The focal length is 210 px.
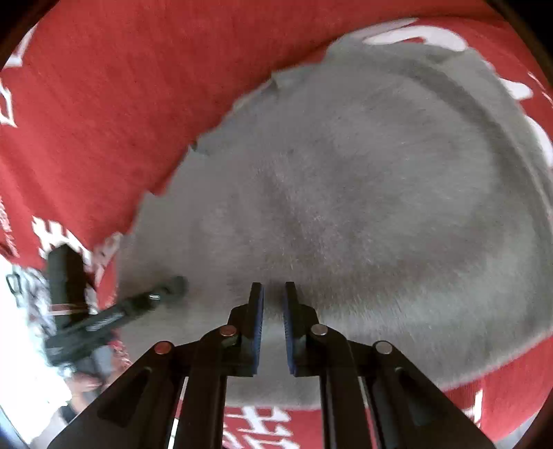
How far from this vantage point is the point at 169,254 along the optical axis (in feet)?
0.653

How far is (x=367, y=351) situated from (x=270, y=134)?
156mm

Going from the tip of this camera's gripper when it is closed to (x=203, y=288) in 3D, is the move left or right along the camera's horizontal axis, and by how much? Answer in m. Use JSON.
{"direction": "left", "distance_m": 0.057}

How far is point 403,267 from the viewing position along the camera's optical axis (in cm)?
9.7

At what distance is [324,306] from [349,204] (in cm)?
6.1

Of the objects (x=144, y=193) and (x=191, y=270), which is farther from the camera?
(x=144, y=193)

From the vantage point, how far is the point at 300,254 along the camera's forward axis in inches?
5.10

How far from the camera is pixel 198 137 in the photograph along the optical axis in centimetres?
19.3

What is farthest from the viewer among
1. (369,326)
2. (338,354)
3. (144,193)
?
(144,193)

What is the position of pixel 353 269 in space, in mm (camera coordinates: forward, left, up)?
(111, -46, -19)

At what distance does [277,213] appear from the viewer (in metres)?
0.142

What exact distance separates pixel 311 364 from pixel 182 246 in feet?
0.531

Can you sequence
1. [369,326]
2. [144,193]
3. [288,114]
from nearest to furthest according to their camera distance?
[369,326], [288,114], [144,193]

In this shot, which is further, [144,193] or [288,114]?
[144,193]

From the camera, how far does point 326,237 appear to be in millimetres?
123

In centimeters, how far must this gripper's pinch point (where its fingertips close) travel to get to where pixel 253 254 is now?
3.2

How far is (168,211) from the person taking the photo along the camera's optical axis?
0.215m

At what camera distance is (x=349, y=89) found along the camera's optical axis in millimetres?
119

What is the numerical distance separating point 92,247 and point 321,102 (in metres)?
0.482

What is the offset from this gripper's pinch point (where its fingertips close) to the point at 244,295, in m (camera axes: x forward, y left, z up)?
(0.013, 0.020, -0.006)

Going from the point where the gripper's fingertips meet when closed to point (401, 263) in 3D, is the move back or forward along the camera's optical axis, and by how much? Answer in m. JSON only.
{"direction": "back", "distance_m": 0.031}

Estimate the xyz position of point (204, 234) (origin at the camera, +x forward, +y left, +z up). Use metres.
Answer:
(0.178, 0.057, 0.000)

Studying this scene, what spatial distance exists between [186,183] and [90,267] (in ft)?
1.614

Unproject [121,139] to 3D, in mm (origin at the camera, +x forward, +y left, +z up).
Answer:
(152, 144, 92)

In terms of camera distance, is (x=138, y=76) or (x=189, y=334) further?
(x=189, y=334)

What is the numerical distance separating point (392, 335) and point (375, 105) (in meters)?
0.142

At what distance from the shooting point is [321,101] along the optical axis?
0.131m
